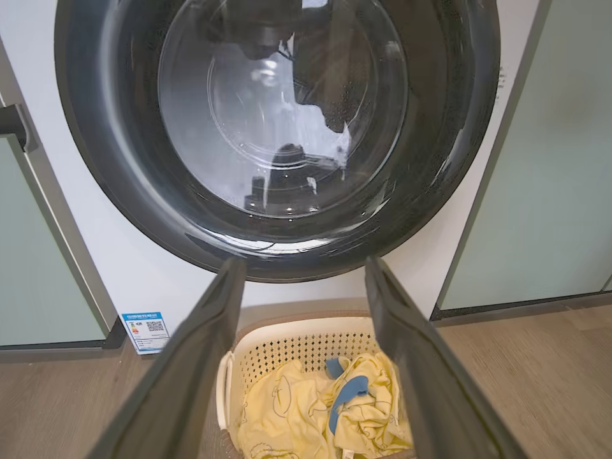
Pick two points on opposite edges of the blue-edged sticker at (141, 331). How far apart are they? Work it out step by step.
Real span ≈ 7.3 cm
Endpoints: (127, 333), (167, 330)
Span in pixels = √((167 - 127)² + (333 - 330)²) = 40 px
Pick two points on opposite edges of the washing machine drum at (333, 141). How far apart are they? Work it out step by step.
Real span ≈ 47.5 cm
Endpoints: (76, 141), (480, 141)
Span in pixels = 480 - 76 = 404 px
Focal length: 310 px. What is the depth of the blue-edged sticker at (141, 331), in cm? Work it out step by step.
Depth = focal length · real span / span in pixels = 310 · 7.3 / 40 = 56.6 cm
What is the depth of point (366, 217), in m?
0.451
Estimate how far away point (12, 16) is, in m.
0.295
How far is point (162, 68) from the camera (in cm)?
34.9
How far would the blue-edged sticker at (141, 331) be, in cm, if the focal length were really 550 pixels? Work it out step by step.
Depth = focal length · real span / span in pixels = 550 · 7.3 / 40 = 100.4 cm
